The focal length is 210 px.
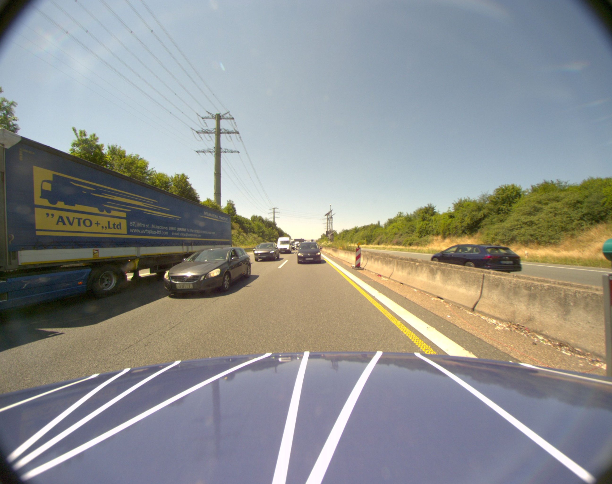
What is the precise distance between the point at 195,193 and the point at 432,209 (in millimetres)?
51166

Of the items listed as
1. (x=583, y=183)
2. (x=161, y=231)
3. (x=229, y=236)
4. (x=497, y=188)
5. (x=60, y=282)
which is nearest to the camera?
(x=60, y=282)

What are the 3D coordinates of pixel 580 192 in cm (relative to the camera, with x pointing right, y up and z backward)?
(3196, 609, -2514)

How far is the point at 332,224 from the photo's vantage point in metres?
34.3

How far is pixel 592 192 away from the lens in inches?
878

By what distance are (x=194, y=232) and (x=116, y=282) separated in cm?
534

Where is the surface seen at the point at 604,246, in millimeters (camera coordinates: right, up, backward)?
(25386, -205, -18344)

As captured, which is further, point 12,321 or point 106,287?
point 106,287

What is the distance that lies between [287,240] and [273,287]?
82.0ft

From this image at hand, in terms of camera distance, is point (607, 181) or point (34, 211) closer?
point (34, 211)

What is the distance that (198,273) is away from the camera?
636cm

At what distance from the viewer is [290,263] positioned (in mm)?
17188

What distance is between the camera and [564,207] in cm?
2329

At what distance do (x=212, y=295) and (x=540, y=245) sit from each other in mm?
33515

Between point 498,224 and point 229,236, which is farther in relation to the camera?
point 498,224

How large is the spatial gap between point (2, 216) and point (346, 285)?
8914 mm

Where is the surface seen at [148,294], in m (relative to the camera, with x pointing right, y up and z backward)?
(-5.49, -1.74, -7.43)

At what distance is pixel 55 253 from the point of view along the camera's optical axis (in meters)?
5.30

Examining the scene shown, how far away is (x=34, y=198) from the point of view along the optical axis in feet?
16.1

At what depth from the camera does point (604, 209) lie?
67.4ft

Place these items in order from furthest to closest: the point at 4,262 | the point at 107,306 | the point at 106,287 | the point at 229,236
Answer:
the point at 229,236
the point at 106,287
the point at 107,306
the point at 4,262

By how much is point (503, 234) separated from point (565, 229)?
573cm

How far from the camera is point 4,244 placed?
4.46 meters
